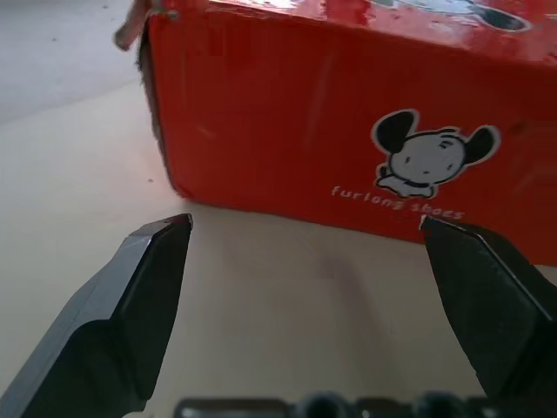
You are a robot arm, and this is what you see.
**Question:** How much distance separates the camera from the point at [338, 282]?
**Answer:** Maybe 13.5 centimeters.

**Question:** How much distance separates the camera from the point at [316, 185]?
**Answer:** Maybe 13.4 centimeters.

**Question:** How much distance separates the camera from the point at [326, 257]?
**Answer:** Maybe 14.2 centimeters.

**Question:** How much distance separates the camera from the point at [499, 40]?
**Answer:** Maybe 9.9 centimeters.

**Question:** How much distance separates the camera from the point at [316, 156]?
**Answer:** Maybe 12.3 centimeters.

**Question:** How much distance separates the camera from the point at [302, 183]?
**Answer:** Maybe 13.4 centimeters.

